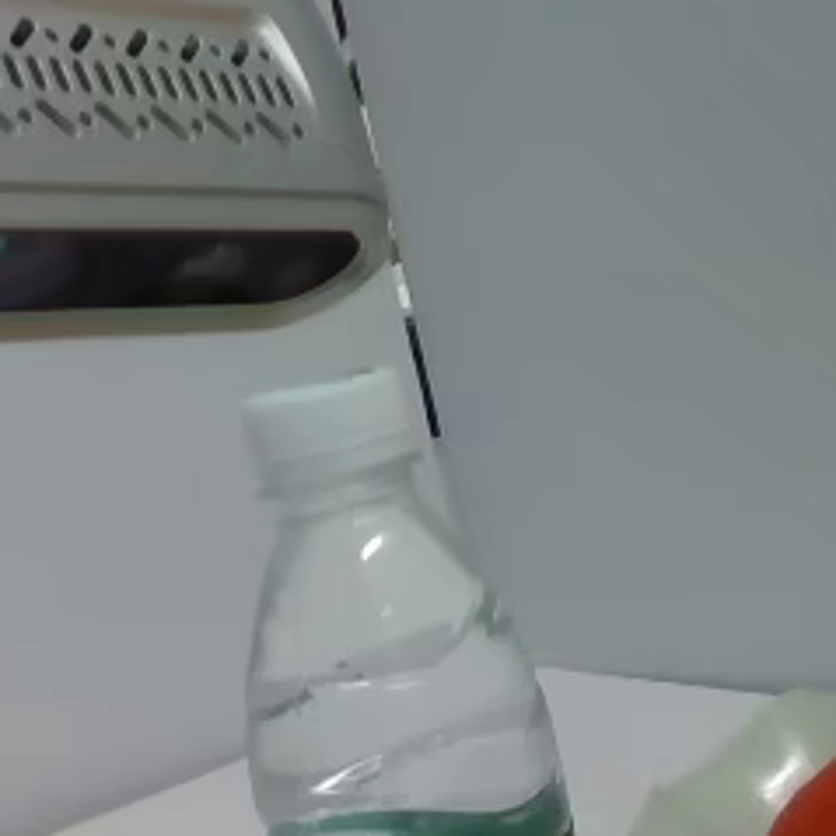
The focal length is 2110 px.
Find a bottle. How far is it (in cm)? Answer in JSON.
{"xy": [404, 736], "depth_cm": 40.4}
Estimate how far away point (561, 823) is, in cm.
42.1
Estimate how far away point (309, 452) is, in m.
0.41
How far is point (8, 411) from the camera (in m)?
0.85
